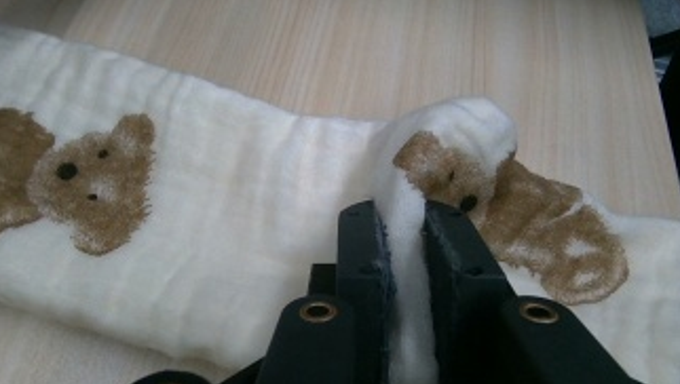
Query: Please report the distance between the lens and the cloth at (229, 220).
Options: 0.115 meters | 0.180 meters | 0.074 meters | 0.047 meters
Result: 0.115 meters
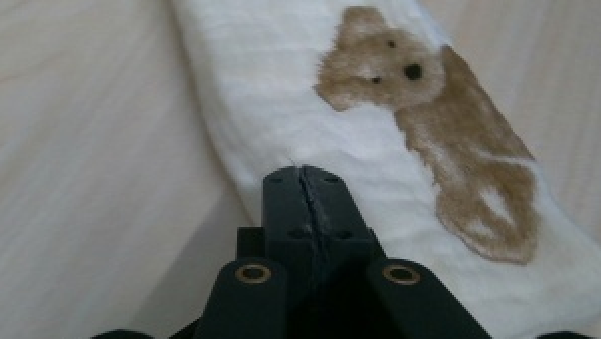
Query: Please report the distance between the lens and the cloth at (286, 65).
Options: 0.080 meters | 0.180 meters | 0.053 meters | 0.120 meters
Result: 0.120 meters
